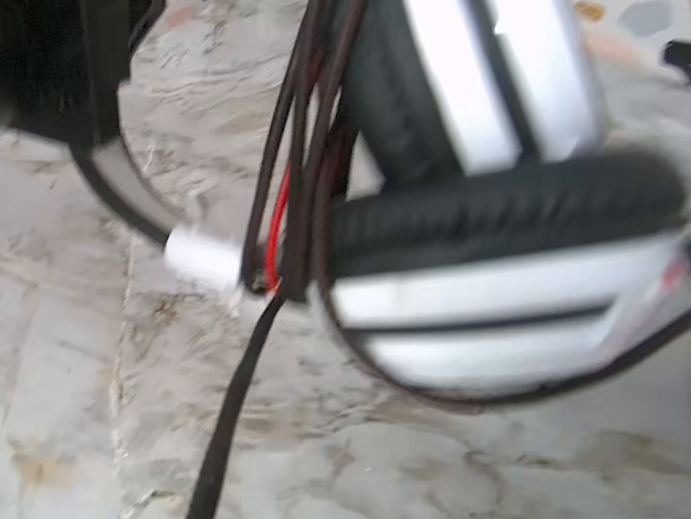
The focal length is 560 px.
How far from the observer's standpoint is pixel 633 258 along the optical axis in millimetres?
159

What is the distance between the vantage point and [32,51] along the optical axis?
167mm

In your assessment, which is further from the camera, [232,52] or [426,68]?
[232,52]

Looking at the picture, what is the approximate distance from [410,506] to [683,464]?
0.490ft

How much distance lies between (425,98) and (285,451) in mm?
263

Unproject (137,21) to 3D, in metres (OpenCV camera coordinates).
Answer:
(-0.090, -0.099, 0.232)

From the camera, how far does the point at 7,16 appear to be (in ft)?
0.512

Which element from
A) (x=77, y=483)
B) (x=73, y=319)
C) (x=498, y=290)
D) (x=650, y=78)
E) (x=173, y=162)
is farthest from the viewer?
(x=650, y=78)

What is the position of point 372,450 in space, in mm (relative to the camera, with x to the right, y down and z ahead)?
(12, 112, 375)

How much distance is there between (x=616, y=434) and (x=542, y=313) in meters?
0.268

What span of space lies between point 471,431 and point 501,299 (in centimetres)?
24.8

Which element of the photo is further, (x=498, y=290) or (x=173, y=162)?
(x=173, y=162)

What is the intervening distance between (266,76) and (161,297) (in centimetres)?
29.6

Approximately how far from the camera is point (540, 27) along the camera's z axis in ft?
0.545

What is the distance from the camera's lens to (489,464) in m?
0.378

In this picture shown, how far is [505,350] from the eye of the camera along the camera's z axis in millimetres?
167

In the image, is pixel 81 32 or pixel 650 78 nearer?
pixel 81 32

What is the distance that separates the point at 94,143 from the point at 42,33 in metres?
0.037

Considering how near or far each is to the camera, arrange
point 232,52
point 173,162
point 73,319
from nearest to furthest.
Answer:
point 73,319 < point 173,162 < point 232,52

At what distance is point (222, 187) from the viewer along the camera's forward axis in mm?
518

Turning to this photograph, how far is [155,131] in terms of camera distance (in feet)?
1.870

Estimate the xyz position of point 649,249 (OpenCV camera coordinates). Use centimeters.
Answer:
(6.5, -0.2, 15.9)

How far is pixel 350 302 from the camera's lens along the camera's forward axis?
17.1cm
